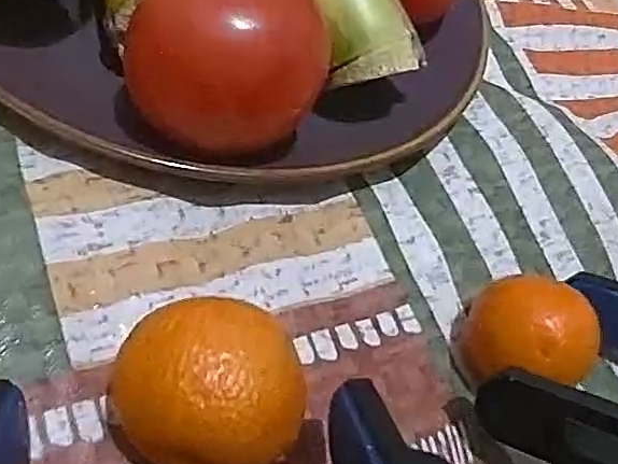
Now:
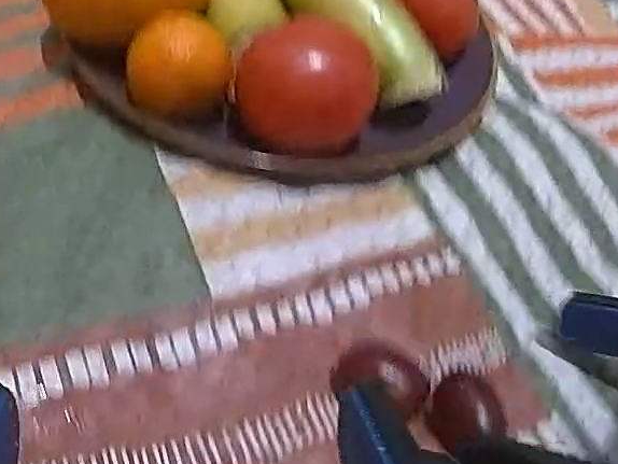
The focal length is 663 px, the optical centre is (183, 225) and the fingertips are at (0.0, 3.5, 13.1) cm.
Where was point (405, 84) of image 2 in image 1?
[368, 56]
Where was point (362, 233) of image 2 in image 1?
[291, 271]
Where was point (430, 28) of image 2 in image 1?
out of view
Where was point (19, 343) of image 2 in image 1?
out of view
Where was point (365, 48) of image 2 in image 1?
[314, 4]
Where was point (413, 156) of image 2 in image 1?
[371, 162]
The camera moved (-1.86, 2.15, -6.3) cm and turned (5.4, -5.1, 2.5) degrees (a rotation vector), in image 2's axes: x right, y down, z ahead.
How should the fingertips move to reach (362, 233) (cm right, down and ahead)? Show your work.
In image 1: (291, 271)
Lens distortion: small
Without the rotation = (291, 271) rotated by (-5.4, 5.1, -2.5) degrees = (358, 330)
Shift in y = 330 - 233 = 97 px
Pixels from centre = 330 - 225 = 105 px
Depth = (focal length · move down - pixels from centre · move ahead) / shift = (663 · 2.15 - 105 · (-6.3)) / 97 = (1425.45 - (-661.5)) / 97 = 2086.95 / 97 = 21.5 cm
Right of the camera = (x - centre x) · depth / focal length = (362 - 183) · 21.5 / 663 = 5.8 cm
Down from the camera = (y - centre y) · depth / focal length = (233 - 225) · 21.5 / 663 = 0.3 cm
Offset = (right, down, depth) - fingertips = (5.8, 0.3, 21.5) - (0.0, 3.5, 13.1) = (5.8, -3.2, 8.4) cm
Between the fingers? no
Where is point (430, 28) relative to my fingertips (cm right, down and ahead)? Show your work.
In image 1: out of view, so can't triangulate
Depth ≈ 25.0 cm
Right of the camera ≈ 10.1 cm
Down from the camera ≈ -8.1 cm
Offset = (right, down, depth) - fingertips = (10.1, -8.1, 25.0) - (0.0, 3.5, 13.1) = (10.1, -11.6, 11.9) cm
Between the fingers? no
